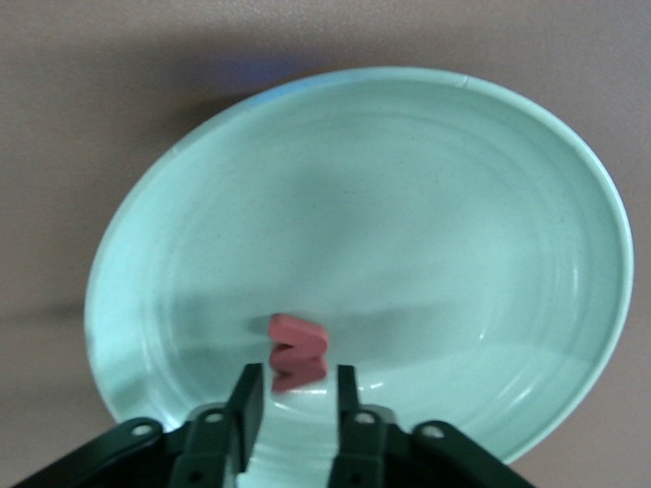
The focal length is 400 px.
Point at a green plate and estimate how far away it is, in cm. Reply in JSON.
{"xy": [488, 234], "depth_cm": 15.3}
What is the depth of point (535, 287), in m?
0.162
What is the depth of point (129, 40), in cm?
11.9
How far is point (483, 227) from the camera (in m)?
0.151
